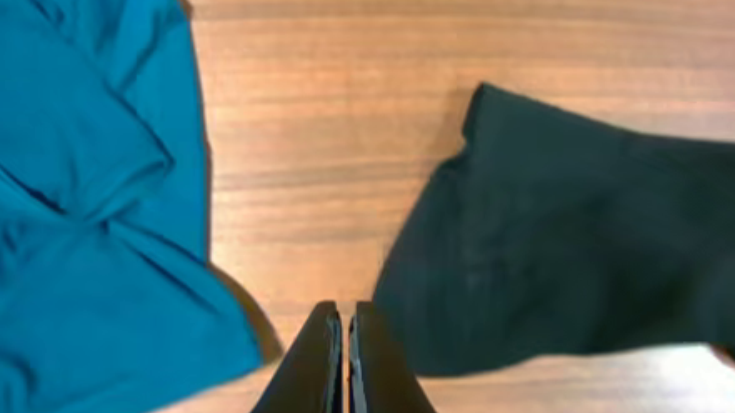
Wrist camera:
Which side edge of the image is the bright blue soft T-shirt at <29, 312> not close to, left or right? Answer: Right.
To centre the bright blue soft T-shirt at <29, 312> by extending the frame, which side should I extend, left or right? Answer: Left.
